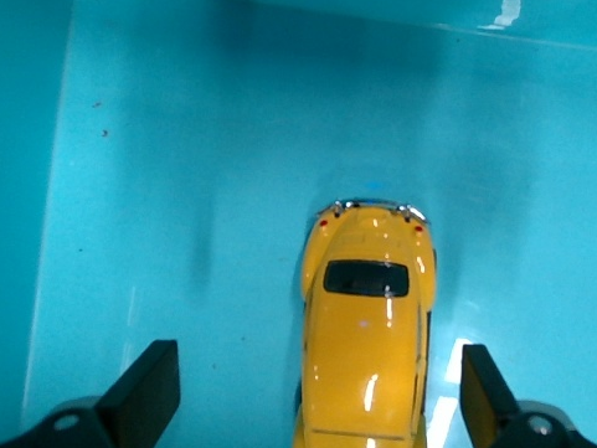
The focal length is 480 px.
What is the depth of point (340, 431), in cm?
15.1
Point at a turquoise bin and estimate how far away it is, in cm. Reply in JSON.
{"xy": [196, 62], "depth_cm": 18.4}
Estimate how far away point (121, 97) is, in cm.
18.6
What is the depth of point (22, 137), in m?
0.172
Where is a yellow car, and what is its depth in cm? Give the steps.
Location: (368, 286)
Edges: (303, 336), (427, 342)
Apparent span = sqrt((427 - 303)^2 + (342 - 336)^2) = 124 px
Real span: about 4.0 cm
Distance from the camera = focal length * real span / apparent span = 480 * 4.0 / 124 = 15.5 cm
